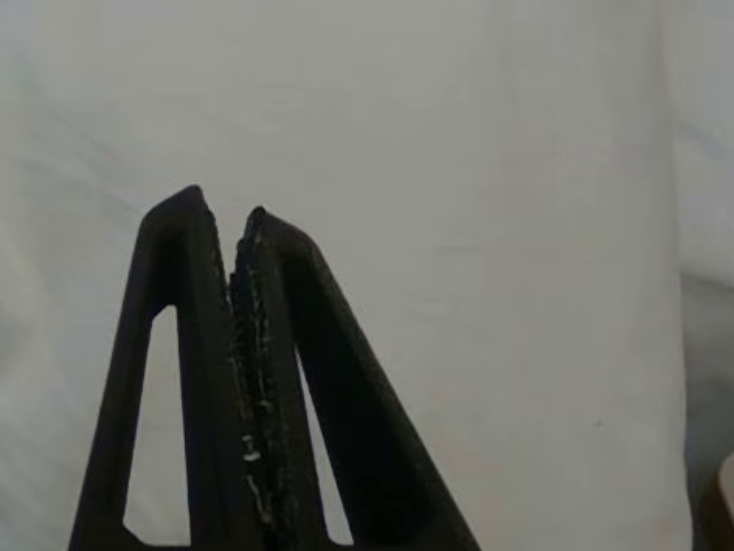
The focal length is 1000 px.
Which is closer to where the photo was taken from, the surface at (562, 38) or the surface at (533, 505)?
surface at (533, 505)
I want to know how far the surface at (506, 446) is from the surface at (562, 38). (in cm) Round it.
13
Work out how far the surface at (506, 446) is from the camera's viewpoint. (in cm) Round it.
27
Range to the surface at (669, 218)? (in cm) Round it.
32
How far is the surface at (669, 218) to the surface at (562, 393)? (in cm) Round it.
7
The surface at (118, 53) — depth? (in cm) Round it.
30
